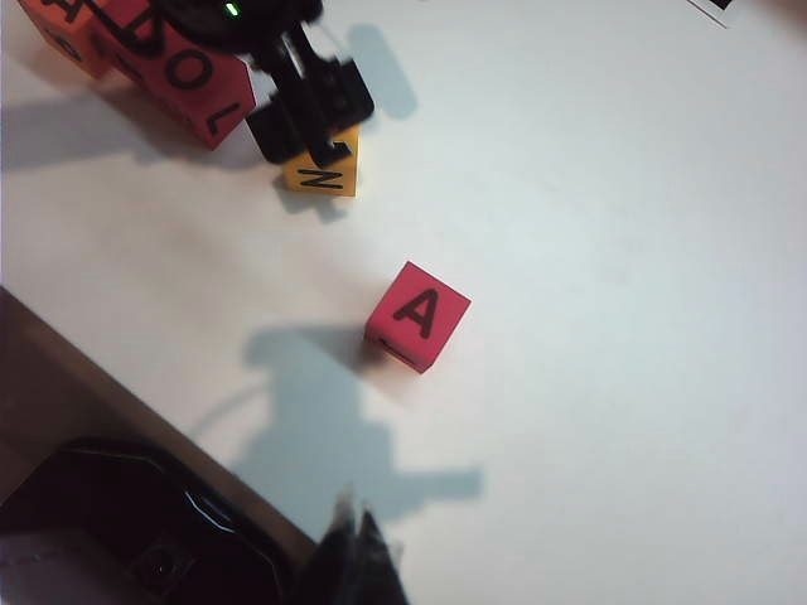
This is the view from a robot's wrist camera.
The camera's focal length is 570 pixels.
If a detector's box for the orange block near [63, 22] landed squarely on the red block near [203, 87], is the box displaced to the right or left of where it belongs? Right.
With the camera looking straight north, which compass direction, west or east, leads from the orange block near [63, 22] toward the red block near [203, 87]? East.
